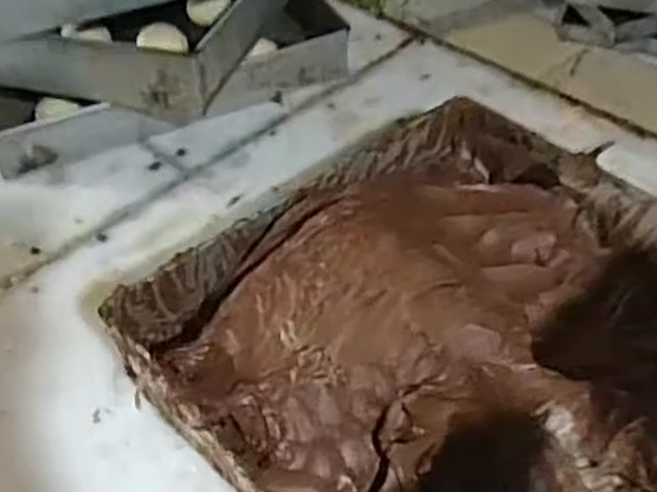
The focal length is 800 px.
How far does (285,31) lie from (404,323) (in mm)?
556

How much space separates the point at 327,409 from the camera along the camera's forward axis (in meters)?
0.543

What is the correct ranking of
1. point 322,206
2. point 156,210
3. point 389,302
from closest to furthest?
point 389,302 < point 322,206 < point 156,210

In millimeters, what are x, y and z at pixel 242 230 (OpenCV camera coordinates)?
(-71, -11, 655)

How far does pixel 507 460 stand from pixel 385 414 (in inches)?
3.55

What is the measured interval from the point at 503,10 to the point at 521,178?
2.012 meters

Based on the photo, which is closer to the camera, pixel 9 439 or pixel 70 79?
pixel 9 439

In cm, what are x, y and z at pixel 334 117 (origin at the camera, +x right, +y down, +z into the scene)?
(0.4, -13.1, 85.9)

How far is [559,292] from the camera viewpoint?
0.668 m

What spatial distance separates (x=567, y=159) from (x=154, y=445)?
0.417m

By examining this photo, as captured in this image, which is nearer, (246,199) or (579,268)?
(579,268)

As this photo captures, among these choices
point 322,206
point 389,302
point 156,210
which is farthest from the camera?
point 156,210

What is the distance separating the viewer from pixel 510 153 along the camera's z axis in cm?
75.2

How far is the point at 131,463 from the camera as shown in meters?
0.581

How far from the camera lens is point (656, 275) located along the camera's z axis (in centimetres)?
67.7

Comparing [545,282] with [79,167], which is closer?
[545,282]

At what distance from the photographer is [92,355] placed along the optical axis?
655mm

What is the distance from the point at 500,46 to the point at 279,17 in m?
1.675

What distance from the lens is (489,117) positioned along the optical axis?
29.88 inches

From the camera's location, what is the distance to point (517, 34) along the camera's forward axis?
2553 millimetres

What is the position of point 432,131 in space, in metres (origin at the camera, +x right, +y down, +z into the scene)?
(0.095, -0.104, 0.769)

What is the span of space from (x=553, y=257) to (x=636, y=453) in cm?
23.4

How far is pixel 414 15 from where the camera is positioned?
2.650m
